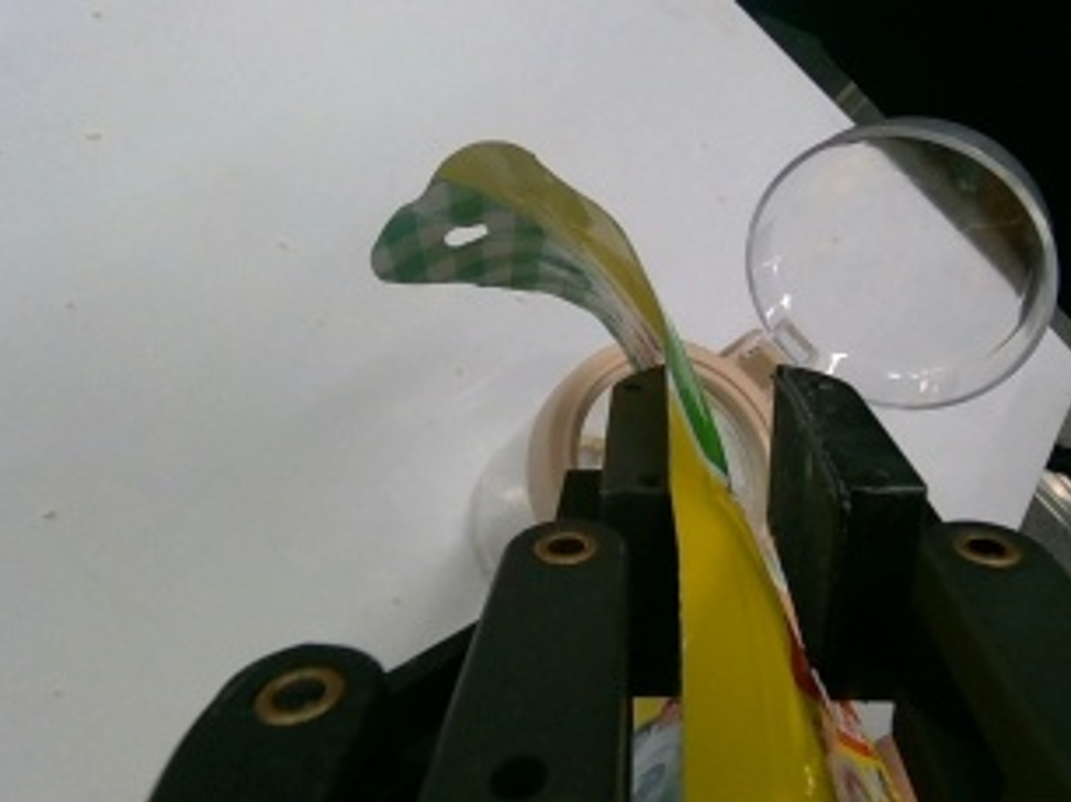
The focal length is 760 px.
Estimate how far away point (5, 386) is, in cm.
22.8
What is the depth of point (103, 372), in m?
0.24
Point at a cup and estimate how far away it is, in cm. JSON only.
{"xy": [901, 260], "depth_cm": 20.3}
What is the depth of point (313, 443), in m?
0.26
